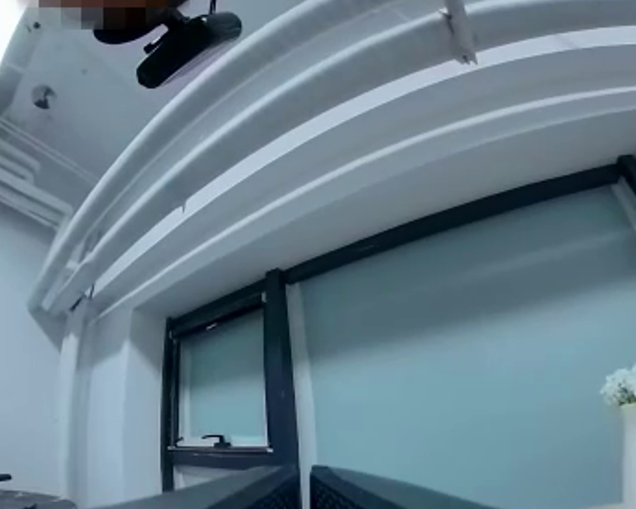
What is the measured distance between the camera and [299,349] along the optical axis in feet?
3.86

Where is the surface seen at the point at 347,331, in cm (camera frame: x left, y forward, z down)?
(-12.5, 111.9, 31.4)

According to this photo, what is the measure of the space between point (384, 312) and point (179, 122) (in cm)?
101.6

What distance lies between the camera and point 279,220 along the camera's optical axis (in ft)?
3.74

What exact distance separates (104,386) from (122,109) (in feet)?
6.70

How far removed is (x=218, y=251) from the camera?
1264 mm

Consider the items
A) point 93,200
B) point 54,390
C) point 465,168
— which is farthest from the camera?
point 54,390

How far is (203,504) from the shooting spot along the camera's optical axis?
2.17 inches

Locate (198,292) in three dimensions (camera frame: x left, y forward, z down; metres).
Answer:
(0.660, 1.450, 0.187)

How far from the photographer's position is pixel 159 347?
1.52 m

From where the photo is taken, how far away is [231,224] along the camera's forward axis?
52.24 inches

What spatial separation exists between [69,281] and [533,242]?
249.6cm

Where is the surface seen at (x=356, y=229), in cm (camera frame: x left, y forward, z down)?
(-16.1, 118.3, -10.6)

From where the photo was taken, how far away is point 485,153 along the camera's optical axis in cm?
87.9

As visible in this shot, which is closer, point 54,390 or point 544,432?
point 544,432

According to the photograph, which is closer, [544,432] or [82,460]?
[544,432]

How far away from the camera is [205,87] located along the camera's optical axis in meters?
0.82

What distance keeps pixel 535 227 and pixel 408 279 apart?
548 mm

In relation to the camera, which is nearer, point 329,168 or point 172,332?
point 329,168

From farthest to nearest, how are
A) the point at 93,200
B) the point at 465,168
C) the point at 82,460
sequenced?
the point at 82,460
the point at 93,200
the point at 465,168

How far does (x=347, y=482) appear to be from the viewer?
7.4 centimetres

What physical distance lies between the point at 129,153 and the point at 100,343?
144.2 cm

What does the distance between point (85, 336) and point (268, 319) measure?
1545 mm
